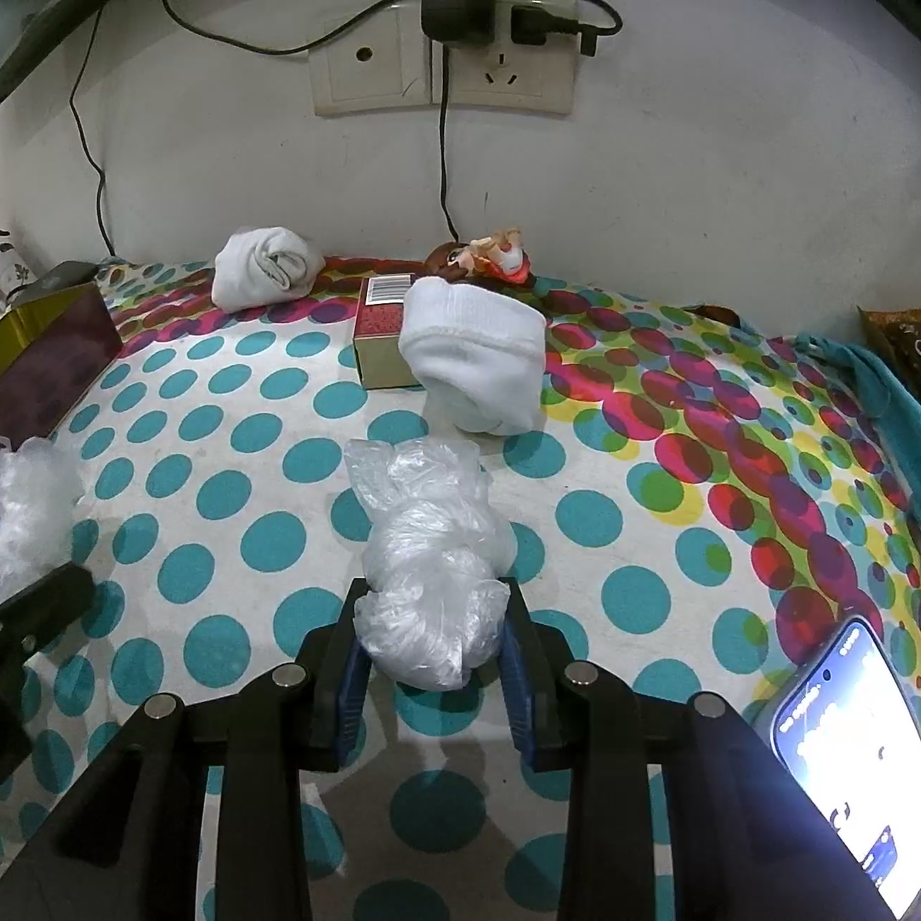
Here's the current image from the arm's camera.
To end up at the plastic bag at pixel x=428, y=625, should the dotted cloth at pixel x=703, y=503 be nudged left or right? -> left
i need to know: does the plastic bag at pixel x=428, y=625 go farther from the camera or closer to the camera when it's moved to the dotted cloth at pixel x=703, y=503? -> farther
Is the plastic bag at pixel x=428, y=625 less than 3.5 inches wide from edge to edge? -> yes
